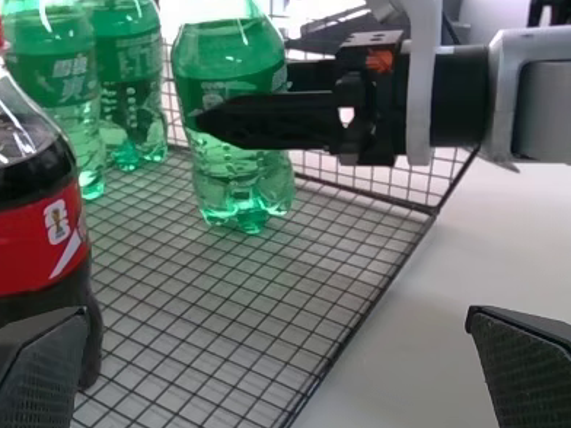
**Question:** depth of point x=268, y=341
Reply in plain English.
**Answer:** The range from the camera to point x=268, y=341 is 274 millimetres.

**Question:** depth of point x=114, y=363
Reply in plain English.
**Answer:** The range from the camera to point x=114, y=363 is 254 millimetres.

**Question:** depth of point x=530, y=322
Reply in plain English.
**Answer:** The range from the camera to point x=530, y=322 is 91 millimetres.

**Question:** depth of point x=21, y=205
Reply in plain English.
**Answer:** The range from the camera to point x=21, y=205 is 186 millimetres.

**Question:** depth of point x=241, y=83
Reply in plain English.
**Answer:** The range from the camera to point x=241, y=83 is 304 millimetres.

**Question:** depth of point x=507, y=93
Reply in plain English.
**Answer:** The range from the camera to point x=507, y=93 is 256 millimetres.

